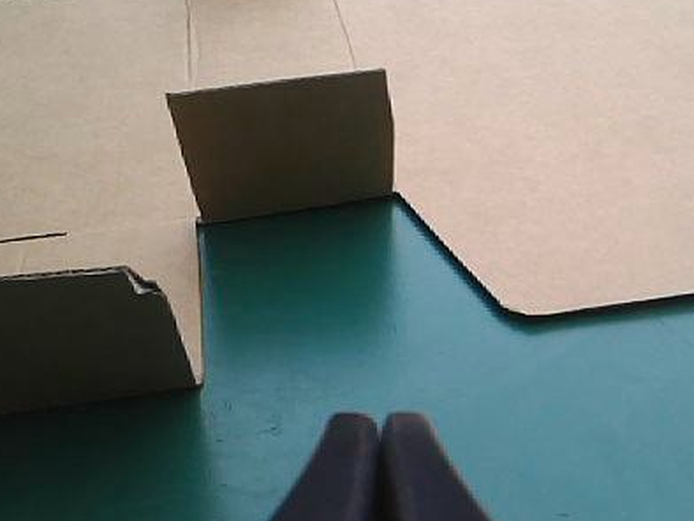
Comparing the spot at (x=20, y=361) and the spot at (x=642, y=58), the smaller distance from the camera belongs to the spot at (x=20, y=361).
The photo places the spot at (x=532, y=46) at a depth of 54 cm.
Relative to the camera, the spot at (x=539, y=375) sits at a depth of 35 cm.
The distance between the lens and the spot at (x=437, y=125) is 48 cm.
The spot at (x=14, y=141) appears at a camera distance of 47 cm.
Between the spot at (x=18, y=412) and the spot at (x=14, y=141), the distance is 19 cm.
